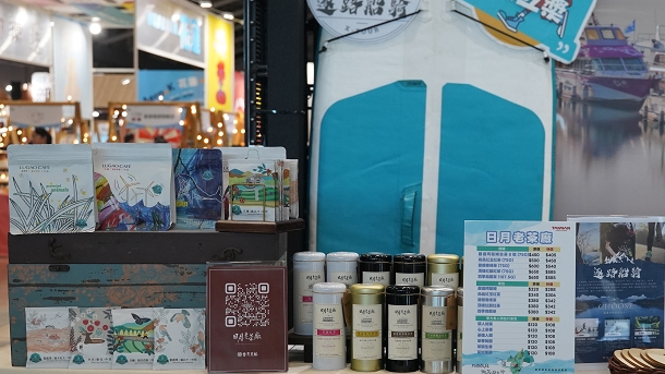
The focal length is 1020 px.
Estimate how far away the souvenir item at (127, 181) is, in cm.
202.1
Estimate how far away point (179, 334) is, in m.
1.978
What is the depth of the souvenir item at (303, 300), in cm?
208.8
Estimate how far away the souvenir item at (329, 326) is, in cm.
200.4
